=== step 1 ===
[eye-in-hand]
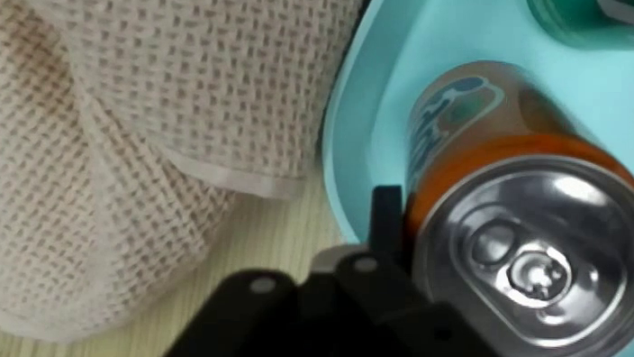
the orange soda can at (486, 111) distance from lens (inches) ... 6.4
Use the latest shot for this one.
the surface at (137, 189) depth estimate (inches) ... 8.1
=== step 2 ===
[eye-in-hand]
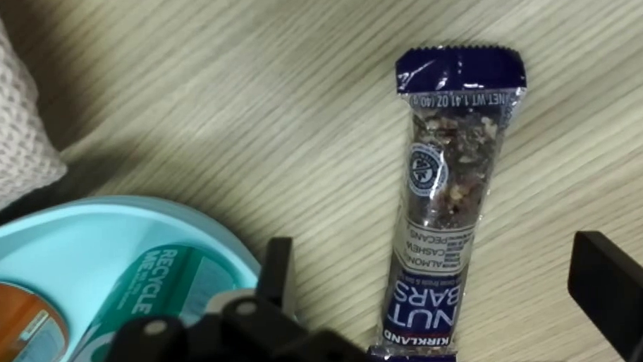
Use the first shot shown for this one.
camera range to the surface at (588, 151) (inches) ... 5.3
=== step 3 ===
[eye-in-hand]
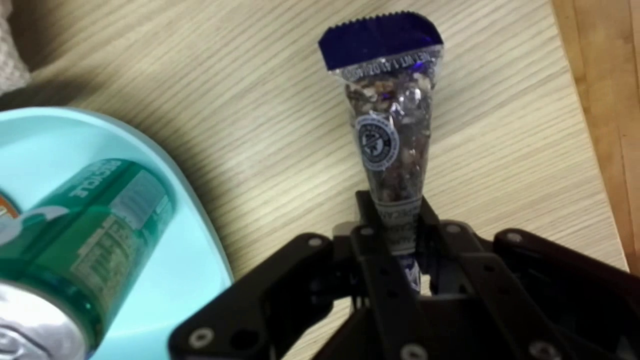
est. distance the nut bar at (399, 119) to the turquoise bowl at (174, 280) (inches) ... 7.9
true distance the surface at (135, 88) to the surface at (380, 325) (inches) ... 7.2
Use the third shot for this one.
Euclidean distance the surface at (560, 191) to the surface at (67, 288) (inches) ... 10.1
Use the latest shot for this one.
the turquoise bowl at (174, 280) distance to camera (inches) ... 9.9
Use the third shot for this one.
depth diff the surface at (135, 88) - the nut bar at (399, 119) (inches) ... 2.5
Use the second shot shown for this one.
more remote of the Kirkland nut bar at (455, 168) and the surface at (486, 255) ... surface at (486, 255)
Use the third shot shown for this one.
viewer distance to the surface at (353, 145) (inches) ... 8.4
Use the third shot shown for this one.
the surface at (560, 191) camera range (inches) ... 8.9
